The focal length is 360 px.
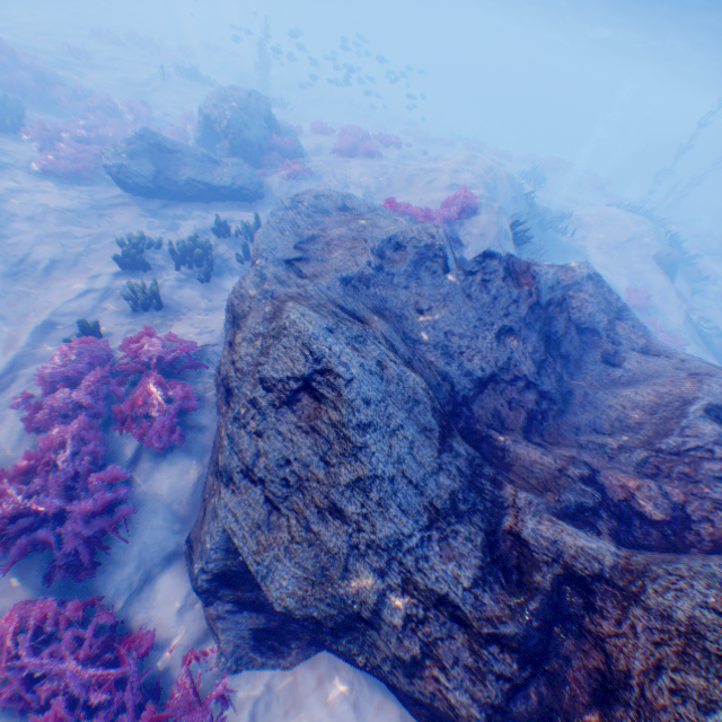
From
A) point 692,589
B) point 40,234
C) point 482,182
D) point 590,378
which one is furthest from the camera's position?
point 482,182

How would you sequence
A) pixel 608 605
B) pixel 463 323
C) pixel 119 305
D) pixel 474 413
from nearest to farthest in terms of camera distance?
1. pixel 608 605
2. pixel 474 413
3. pixel 463 323
4. pixel 119 305

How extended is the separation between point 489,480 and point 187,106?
93.4 feet

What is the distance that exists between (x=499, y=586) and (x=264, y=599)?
308 centimetres

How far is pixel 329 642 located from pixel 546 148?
82.7 meters

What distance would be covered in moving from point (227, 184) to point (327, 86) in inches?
1486

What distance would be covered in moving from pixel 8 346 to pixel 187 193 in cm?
746

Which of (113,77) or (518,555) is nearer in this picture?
(518,555)

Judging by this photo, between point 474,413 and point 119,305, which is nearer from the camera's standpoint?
point 474,413

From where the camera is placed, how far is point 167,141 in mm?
12539

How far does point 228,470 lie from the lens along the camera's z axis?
15.9 feet

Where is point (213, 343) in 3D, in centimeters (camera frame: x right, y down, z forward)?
(-305, -36, 747)

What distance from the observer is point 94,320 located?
8547 mm

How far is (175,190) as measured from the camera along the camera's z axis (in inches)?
493

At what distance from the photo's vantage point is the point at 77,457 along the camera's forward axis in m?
5.46

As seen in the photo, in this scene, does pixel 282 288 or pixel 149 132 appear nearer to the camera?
pixel 282 288

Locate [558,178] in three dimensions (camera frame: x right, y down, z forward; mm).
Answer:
(17687, -16276, 32250)

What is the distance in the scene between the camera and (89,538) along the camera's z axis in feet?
17.3

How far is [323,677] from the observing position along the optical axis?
469cm

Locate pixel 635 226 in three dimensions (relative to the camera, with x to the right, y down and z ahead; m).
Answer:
(15.53, -7.62, 20.41)

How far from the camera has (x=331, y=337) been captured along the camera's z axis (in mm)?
4430

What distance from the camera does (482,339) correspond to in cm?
604

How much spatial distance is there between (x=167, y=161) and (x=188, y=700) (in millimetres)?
14399
